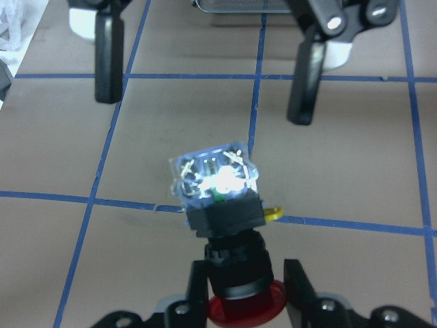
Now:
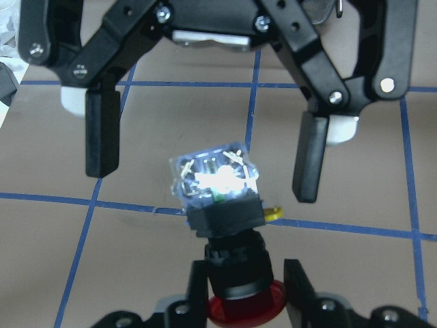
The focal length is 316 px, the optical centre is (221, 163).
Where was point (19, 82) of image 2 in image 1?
[13, 76]
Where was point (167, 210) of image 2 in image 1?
[168, 207]
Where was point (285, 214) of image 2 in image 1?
[291, 211]
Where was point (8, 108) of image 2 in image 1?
[2, 103]
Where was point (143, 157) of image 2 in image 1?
[142, 153]
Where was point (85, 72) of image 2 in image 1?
moved
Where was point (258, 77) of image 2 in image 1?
[261, 69]
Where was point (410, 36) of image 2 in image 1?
moved
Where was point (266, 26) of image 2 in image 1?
moved
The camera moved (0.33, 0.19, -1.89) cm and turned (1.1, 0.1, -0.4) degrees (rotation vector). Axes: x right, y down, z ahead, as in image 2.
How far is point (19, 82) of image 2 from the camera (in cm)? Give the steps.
Same point in image 1: (13, 76)
Lens distortion: small
With the camera's turn undone = (13, 76) rotated by (-1.1, -0.1, 0.4) degrees = (14, 81)
Parallax in x = 14 - 19 = -5 px, too small to triangulate
Estimated depth ~ 64.9 cm
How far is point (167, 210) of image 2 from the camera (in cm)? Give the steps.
Same point in image 1: (168, 207)
Lens distortion: small
With the camera's turn undone = (168, 207) rotated by (-1.1, -0.1, 0.4) degrees = (167, 213)
Parallax in y = 213 - 210 = 3 px, too small to triangulate
Estimated depth ~ 48.9 cm
